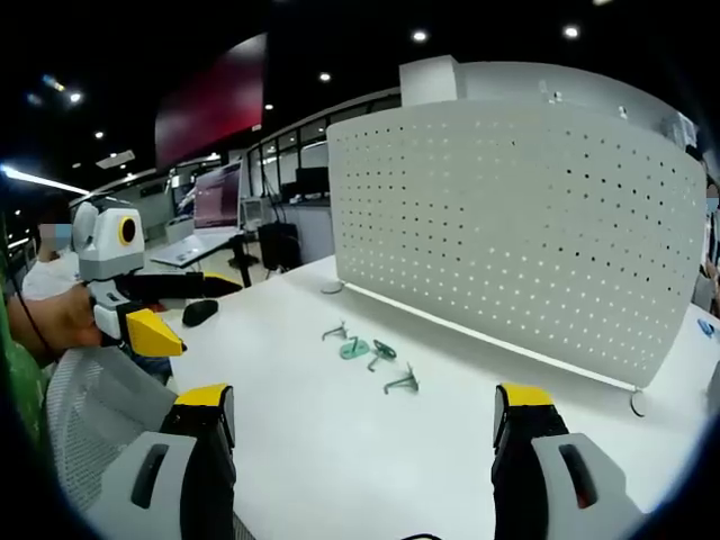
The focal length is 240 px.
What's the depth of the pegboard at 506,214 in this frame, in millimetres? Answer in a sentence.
In this image, the depth of the pegboard at 506,214 is roughly 270 mm.
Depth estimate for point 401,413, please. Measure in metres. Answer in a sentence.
In this image, the depth of point 401,413 is roughly 0.246 m.
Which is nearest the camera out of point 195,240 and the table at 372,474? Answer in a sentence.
Of point 195,240 and the table at 372,474, the lower depth value goes to the table at 372,474.
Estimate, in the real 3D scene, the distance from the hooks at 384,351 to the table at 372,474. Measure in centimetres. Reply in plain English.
Straight-line distance, the hooks at 384,351 to the table at 372,474: 18.6 cm.
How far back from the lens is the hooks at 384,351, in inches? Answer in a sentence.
The z-distance from the camera to the hooks at 384,351 is 13.4 in.
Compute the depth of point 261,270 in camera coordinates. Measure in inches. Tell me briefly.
The range from the camera to point 261,270 is 111.9 in.
